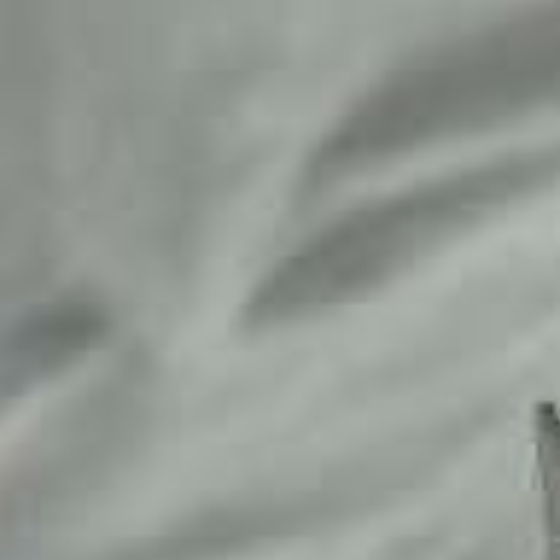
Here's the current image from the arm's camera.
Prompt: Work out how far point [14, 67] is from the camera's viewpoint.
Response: From the viewpoint of this photo, point [14, 67] is 18.7 centimeters away.

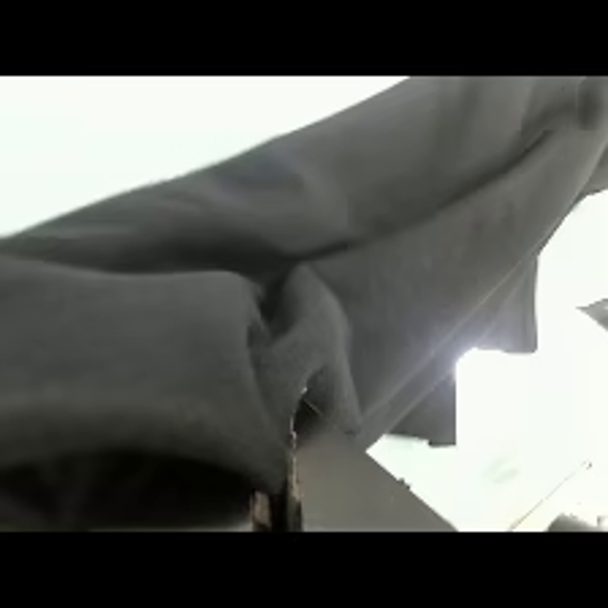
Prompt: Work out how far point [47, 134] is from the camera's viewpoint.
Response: From the viewpoint of this photo, point [47, 134] is 19.9 centimeters away.

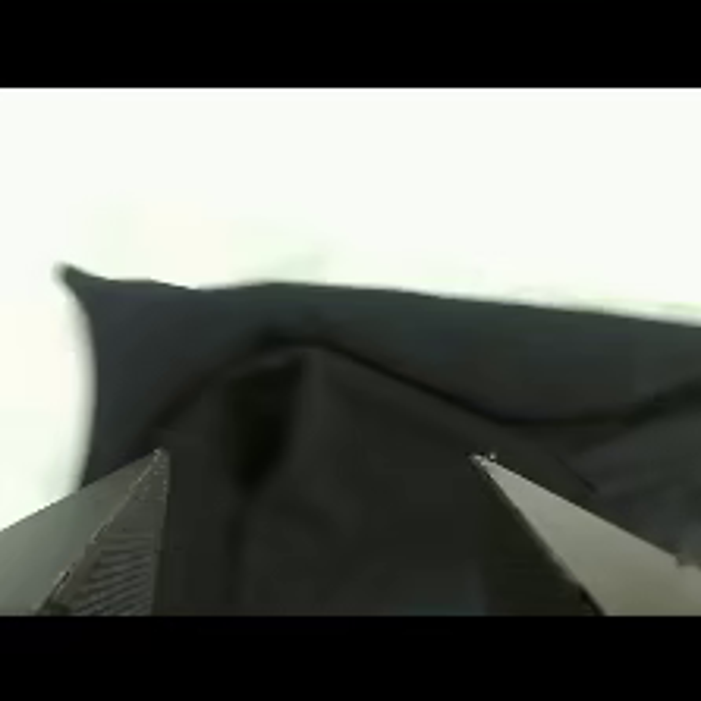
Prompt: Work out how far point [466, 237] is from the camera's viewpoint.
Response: From the viewpoint of this photo, point [466, 237] is 32.7 centimeters away.

